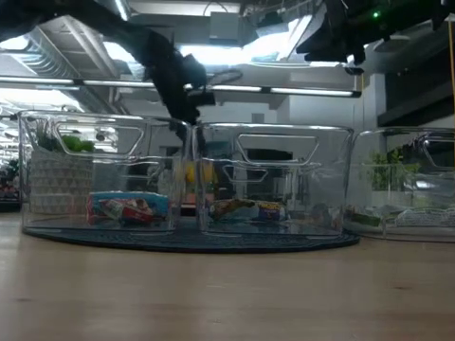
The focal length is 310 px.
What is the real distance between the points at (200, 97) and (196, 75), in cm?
8.2
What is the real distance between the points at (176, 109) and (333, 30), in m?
0.344
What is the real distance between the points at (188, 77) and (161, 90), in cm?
7.4
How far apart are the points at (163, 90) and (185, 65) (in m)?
0.084
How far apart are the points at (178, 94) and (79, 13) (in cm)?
23.9
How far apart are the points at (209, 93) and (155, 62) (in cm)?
13.4
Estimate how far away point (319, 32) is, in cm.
53.9
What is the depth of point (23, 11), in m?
0.483
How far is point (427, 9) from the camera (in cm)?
46.4
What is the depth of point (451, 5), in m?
0.469
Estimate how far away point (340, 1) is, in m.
0.468
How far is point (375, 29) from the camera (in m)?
0.503
